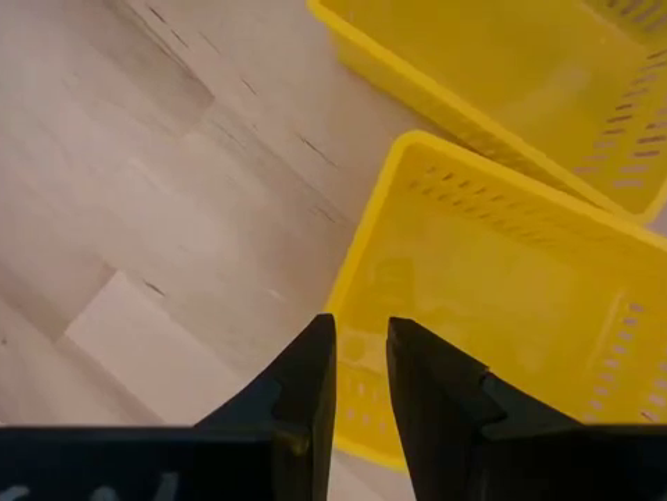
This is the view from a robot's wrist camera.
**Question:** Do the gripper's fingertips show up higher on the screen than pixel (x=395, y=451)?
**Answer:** Yes

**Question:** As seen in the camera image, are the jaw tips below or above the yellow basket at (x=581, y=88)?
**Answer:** Below

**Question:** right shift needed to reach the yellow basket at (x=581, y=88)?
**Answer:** Yes

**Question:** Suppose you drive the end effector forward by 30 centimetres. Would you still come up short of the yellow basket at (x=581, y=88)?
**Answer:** No

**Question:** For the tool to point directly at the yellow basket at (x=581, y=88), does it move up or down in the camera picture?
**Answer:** Up

